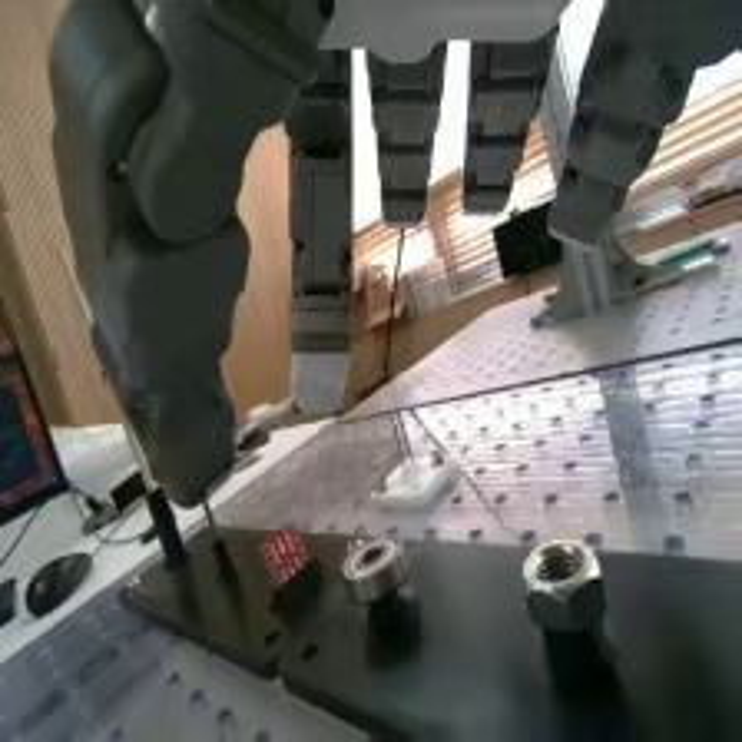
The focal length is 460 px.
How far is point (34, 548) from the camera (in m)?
0.904
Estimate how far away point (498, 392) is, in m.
0.363
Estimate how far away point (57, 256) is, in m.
2.225
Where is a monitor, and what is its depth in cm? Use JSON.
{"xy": [31, 472], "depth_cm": 81.9}
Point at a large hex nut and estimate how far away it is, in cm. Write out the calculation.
Location: (561, 578)
Endpoints: (529, 590), (601, 582)
Size in the image = sqrt((601 - 529)^2 + (590 - 582)^2) = 72 px
Physical size ≈ 1.7 cm
Depth = focal length * physical size / size in the image = 460 * 1.7 / 72 = 10.9 cm
